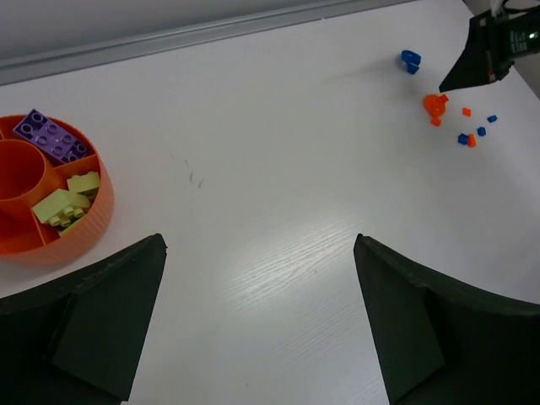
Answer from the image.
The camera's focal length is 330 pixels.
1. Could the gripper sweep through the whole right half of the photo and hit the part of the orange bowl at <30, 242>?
no
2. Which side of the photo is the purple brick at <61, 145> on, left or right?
left
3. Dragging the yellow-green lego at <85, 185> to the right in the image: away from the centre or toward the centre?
toward the centre
